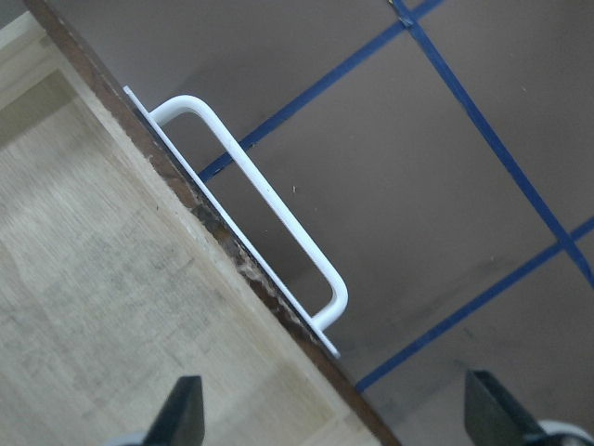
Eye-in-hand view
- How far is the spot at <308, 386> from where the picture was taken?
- 29.7 centimeters.
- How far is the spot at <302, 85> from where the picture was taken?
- 37.3 centimeters.
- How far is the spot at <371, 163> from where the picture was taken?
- 37.9 centimeters.
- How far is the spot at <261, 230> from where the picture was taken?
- 38.9 centimeters.
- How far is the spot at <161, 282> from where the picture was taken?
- 28.7 centimeters.
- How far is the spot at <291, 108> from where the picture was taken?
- 37.5 centimeters.
